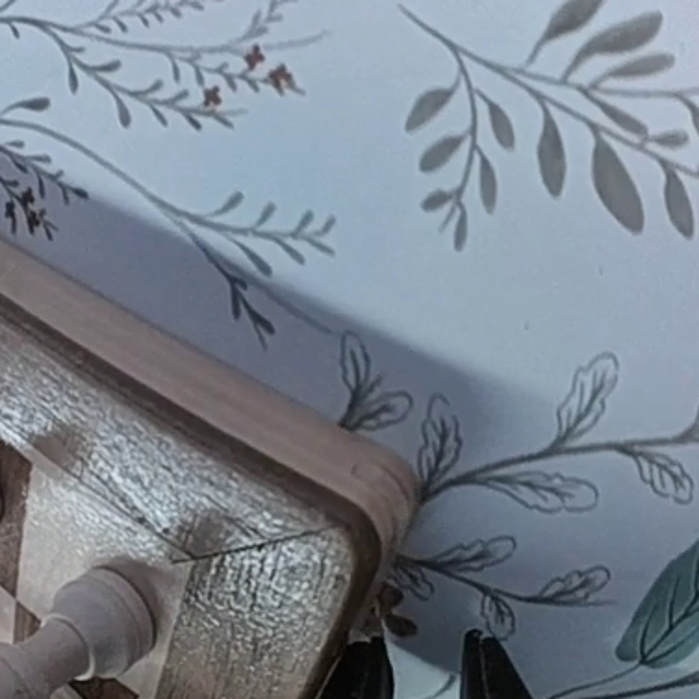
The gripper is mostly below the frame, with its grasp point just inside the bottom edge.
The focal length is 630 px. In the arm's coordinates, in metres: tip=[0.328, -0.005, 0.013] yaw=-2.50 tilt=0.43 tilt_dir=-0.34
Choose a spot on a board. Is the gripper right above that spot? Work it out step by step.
Board: pixel (258, 520)
Going straight down, the gripper lands at: (431, 642)
Offset right in the image ~ -0.017 m
Offset up in the image ~ 0.030 m
Image right, in the arm's axes = (cos(yaw), sin(yaw)) = (cos(-2.50), sin(-2.50)) = (-0.801, -0.598)
Image up, in the arm's axes = (-sin(yaw), cos(yaw)) = (0.598, -0.801)
Move = offset right * image right + offset up * image up = -0.017 * (-0.801, -0.598) + 0.030 * (0.598, -0.801) = (0.032, -0.014) m
Target = tip + move = (0.328, -0.005) + (0.032, -0.014) = (0.360, -0.019) m
Length of the move = sqrt(0.032**2 + (-0.014)**2) = 0.035 m
Lined up (within 0.02 m)? 0.035 >= 0.02, so no
